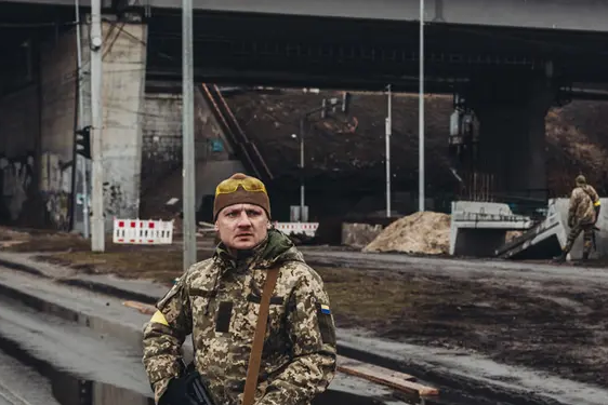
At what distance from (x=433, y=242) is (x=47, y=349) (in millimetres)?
25330

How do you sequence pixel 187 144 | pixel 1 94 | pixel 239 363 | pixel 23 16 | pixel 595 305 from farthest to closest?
pixel 1 94 → pixel 23 16 → pixel 187 144 → pixel 595 305 → pixel 239 363

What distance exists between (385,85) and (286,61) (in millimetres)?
13858

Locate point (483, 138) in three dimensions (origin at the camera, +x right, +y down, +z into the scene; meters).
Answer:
(9.96, -3.55, 68.32)

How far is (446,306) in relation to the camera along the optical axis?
18010 millimetres

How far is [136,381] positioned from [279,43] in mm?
44694

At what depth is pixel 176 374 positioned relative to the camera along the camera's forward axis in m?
4.53

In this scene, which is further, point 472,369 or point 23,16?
point 23,16

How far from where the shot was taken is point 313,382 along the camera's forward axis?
437 centimetres

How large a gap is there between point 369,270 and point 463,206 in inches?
407

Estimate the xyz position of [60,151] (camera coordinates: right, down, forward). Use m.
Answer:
(-9.62, -2.00, 48.24)

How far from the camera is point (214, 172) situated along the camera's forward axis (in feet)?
250

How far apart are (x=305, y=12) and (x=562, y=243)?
18359mm

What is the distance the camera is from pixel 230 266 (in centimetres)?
449

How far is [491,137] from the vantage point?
223 feet

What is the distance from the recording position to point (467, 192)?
196 ft

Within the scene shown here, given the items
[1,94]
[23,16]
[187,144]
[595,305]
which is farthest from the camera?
[1,94]

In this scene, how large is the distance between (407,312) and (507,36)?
35211 mm

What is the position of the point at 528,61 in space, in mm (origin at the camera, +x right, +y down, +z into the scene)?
(11079, -6992, 60743)

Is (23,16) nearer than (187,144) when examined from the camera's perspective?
No

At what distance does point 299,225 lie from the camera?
50.3 meters

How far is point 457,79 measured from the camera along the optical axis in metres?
69.6

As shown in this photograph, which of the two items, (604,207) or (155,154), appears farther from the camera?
(155,154)
